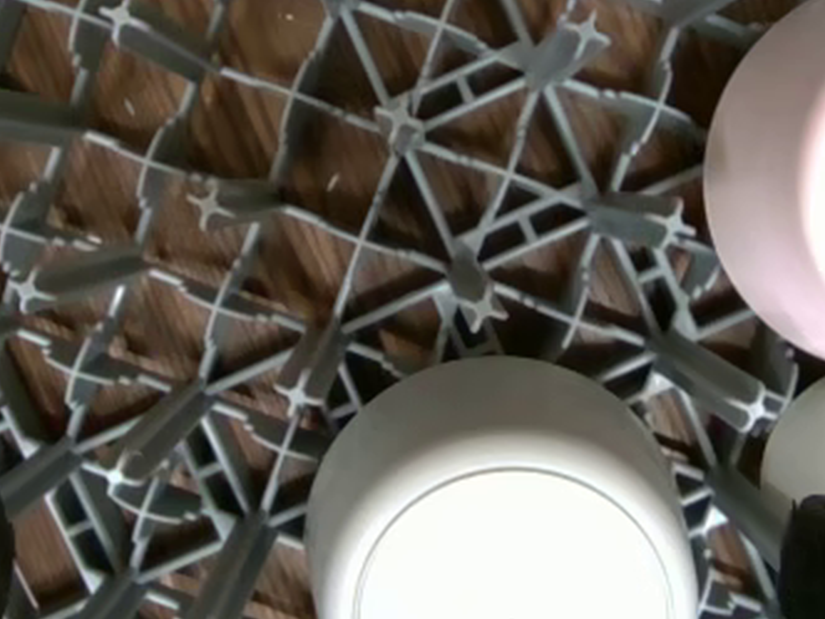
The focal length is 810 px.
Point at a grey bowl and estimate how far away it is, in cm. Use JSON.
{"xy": [500, 538], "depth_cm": 20.3}
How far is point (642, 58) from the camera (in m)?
0.282
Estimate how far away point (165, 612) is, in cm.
29.4
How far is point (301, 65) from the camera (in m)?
0.286
